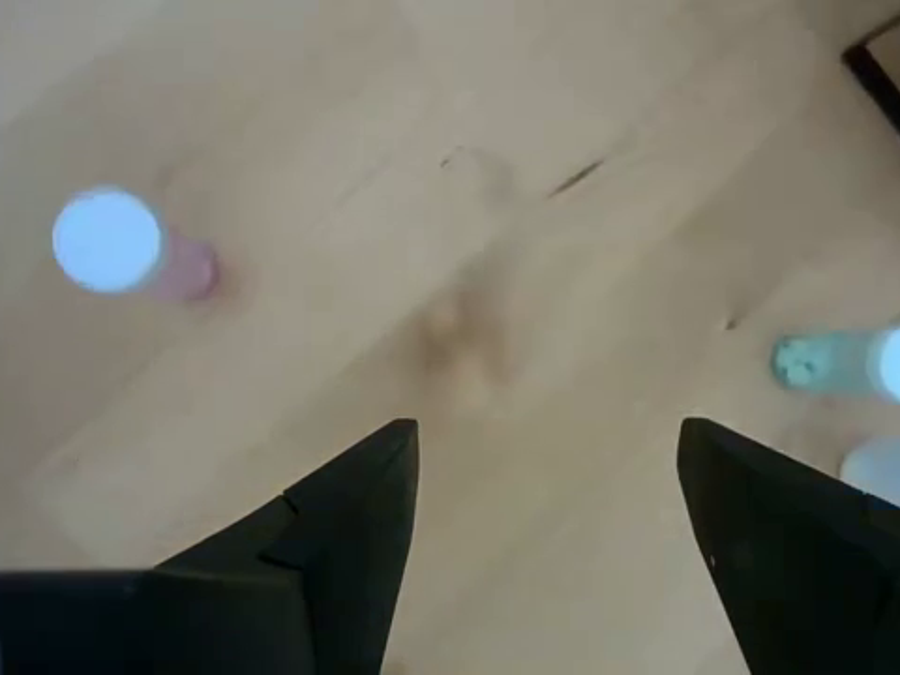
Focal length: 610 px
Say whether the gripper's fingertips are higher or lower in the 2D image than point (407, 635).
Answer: higher
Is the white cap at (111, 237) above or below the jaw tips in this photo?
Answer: above
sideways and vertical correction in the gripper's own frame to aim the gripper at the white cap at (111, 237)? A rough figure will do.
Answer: 11 centimetres left and 3 centimetres up
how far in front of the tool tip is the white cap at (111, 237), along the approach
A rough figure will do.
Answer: 6 centimetres
